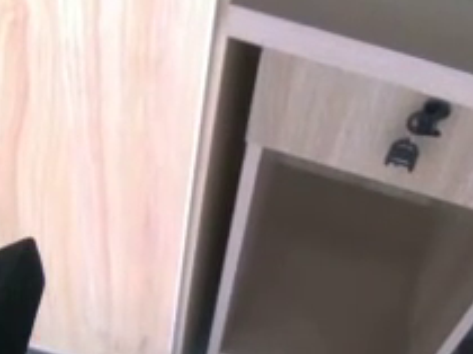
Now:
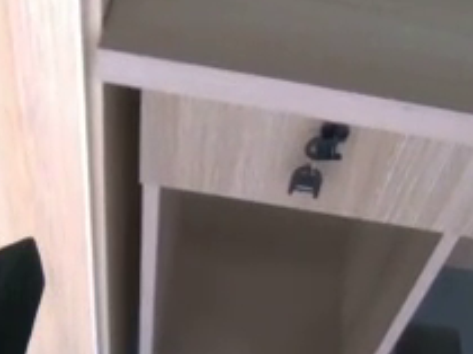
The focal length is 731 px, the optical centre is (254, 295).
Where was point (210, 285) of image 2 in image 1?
[287, 267]
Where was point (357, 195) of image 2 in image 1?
[449, 175]
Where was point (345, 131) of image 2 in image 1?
[447, 109]
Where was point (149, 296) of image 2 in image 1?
[234, 259]
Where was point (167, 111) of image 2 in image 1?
[282, 72]
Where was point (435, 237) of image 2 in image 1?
out of view
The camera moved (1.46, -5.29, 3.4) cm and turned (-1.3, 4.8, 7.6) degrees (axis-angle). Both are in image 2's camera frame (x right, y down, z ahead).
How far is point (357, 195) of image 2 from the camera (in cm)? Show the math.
In image 1: (449, 175)
Lens distortion: small
With the camera's turn undone = (449, 175) rotated by (1.3, -4.8, -7.6) degrees = (367, 140)
Shift in y = 140 − 195 = -55 px
Pixels from centre = 140 − 295 = -155 px
Depth = (focal length × move down − pixels from centre × move ahead) / shift = (731 × (-5.29) − (-155) × 3.4) / (-55) = (-3866.99 − (-527)) / (-55) = -3339.99 / (-55) = 60.7 cm
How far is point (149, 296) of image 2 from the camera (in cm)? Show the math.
In image 1: (234, 259)
Lens distortion: small
With the camera's turn undone = (234, 259) rotated by (1.3, -4.8, -7.6) degrees = (167, 249)
Shift in y = 249 − 296 = -47 px
Pixels from centre = 249 − 295 = -46 px
Depth = (focal length × move down − pixels from centre × move ahead) / shift = (731 × (-5.29) − (-46) × 3.4) / (-47) = (-3866.99 − (-156.4)) / (-47) = -3710.59 / (-47) = 78.9 cm
